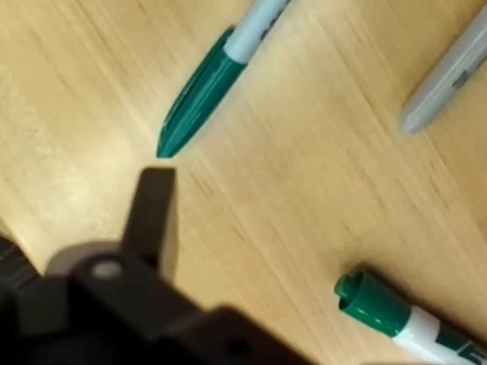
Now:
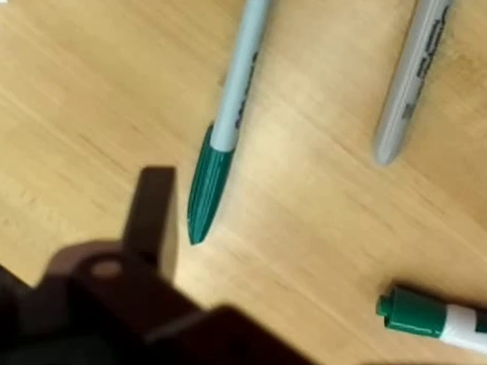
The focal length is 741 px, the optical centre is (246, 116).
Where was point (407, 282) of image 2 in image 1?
[377, 269]
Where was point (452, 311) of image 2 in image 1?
[416, 313]
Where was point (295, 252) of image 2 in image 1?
[267, 201]
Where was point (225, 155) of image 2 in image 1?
[236, 67]
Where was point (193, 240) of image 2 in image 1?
[160, 153]
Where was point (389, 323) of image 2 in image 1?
[346, 306]
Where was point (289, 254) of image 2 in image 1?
[260, 201]
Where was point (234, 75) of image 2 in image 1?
out of view
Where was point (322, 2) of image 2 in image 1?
out of view
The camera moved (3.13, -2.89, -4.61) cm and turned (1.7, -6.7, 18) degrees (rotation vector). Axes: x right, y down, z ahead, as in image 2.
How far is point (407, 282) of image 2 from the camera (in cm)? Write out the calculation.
Same point in image 1: (377, 269)
Lens distortion: small
Without the rotation = (377, 269) rotated by (-1.7, 6.7, -18) degrees = (515, 233)
Shift in x = 515 - 407 = 108 px
Pixels from centre = 515 - 246 = 269 px
Depth = (focal length * move right - pixels from centre * move ahead) / shift = (741 * 3.13 - 269 * (-4.61)) / 108 = (2319.33 - (-1240.09)) / 108 = 3559.42 / 108 = 33.0 cm
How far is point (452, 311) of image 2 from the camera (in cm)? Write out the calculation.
Same point in image 1: (416, 313)
Lens distortion: small
Without the rotation = (416, 313) rotated by (-1.7, 6.7, -18) degrees = (570, 265)
Shift in x = 570 - 452 = 118 px
Pixels from centre = 570 - 246 = 324 px
Depth = (focal length * move right - pixels from centre * move ahead) / shift = (741 * 3.13 - 324 * (-4.61)) / 118 = (2319.33 - (-1493.64)) / 118 = 3812.97 / 118 = 32.3 cm
